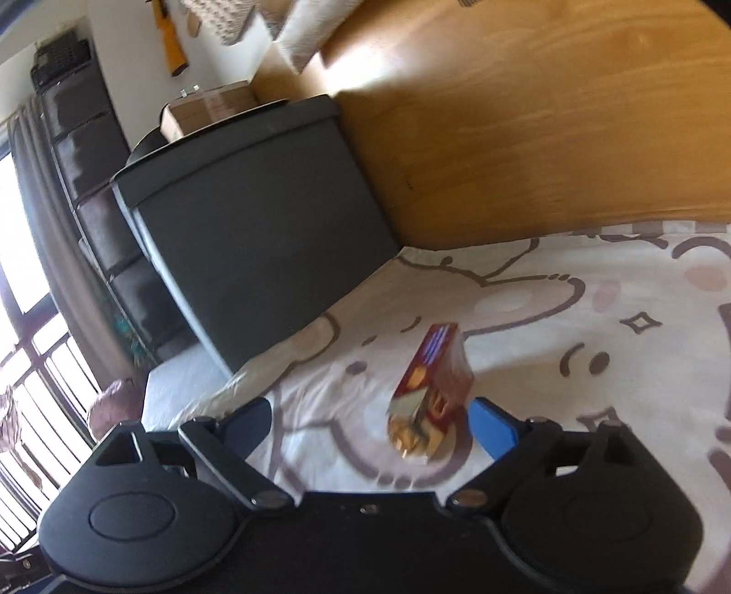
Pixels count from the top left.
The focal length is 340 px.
The red snack box seen at <434, 384> and the spot at pixel <299, 341> differ in depth, and the closer of them is the red snack box seen at <434, 384>.
Relative to the camera, the spot at pixel <109, 336> sits at a depth of 49.8in.
The depth of the spot at pixel <506, 358> is 10.1in.
Of the spot at pixel <276, 259> and the spot at pixel <533, 405>, the one farther from the camera is the spot at pixel <276, 259>.
The nearer to the camera, of the spot at pixel <411, 99> and the spot at pixel <615, 263>, is the spot at pixel <615, 263>.
The red snack box seen at <434, 384> lies at a distance from the spot at pixel <276, 259> of about 13.2in.
The actual distance between the spot at pixel <411, 99> and the spot at pixel <506, 358> is close to 14.5in.
The distance from the spot at pixel <615, 263> to the spot at pixel <533, 405> is 7.4in.
